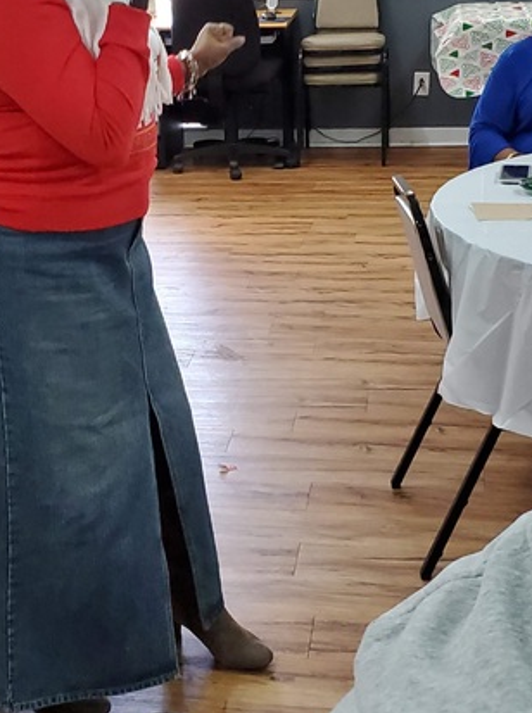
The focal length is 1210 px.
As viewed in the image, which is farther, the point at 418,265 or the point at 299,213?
the point at 299,213

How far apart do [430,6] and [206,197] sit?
5.95 feet

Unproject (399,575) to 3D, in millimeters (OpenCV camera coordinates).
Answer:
(278, 459, 2656)

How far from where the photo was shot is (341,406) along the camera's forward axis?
3483mm

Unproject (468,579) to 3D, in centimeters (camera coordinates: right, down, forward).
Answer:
(11, 12, 71)

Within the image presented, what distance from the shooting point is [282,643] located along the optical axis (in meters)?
2.43

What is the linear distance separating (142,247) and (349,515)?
1.12m

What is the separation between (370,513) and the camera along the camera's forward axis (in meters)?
2.91

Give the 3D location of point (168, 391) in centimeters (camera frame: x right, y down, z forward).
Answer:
(-17, 6, 204)

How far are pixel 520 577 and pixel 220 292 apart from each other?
3.83 metres

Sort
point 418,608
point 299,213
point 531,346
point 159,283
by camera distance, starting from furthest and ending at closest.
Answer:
1. point 299,213
2. point 159,283
3. point 531,346
4. point 418,608

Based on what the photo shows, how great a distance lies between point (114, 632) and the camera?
81.0 inches

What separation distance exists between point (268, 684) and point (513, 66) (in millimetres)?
1800

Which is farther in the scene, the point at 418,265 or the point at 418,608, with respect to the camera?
the point at 418,265

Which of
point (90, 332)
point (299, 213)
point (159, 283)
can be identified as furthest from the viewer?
point (299, 213)

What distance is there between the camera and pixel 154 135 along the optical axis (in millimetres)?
1903

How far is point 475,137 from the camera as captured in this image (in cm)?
327

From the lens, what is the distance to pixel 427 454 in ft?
10.5

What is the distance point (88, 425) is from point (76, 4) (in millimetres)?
652

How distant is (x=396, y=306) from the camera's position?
4280mm

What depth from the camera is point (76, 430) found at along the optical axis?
74.4 inches

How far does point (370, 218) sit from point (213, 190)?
0.95m

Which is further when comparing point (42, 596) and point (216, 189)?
point (216, 189)
